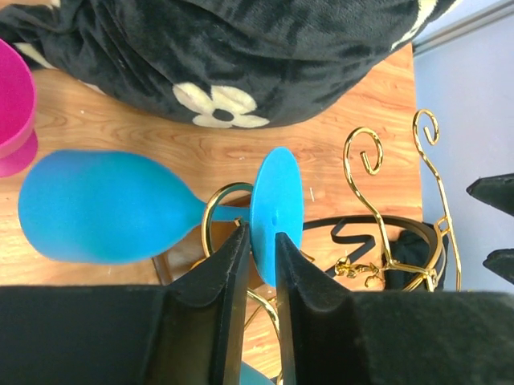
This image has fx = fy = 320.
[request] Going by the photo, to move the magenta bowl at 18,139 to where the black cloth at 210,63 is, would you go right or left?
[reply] Right.
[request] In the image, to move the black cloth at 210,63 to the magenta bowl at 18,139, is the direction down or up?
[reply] Down.
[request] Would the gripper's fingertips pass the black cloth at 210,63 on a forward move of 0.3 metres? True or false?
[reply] True.
